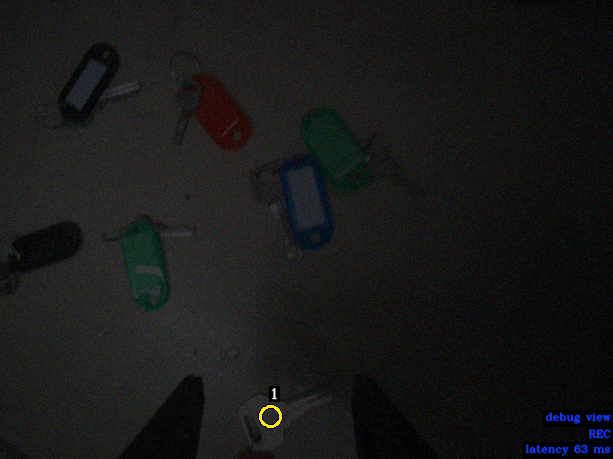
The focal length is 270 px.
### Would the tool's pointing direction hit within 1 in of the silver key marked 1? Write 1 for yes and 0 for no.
0

